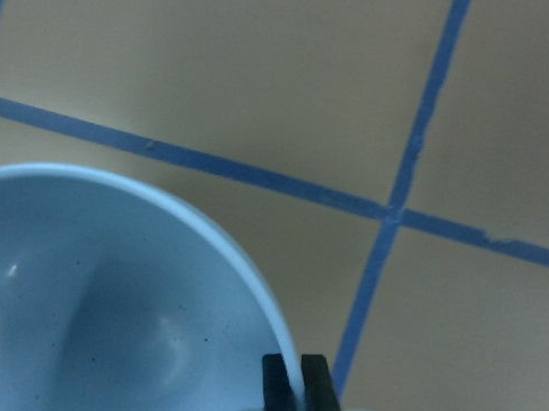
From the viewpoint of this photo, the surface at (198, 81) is 27.8 centimeters away.
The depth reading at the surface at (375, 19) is 27.8 centimeters.
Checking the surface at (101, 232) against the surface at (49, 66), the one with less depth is the surface at (101, 232).
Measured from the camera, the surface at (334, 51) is 27.9 centimeters away.
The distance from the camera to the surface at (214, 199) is 28.5 centimeters.
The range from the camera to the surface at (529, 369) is 30.5 centimeters.
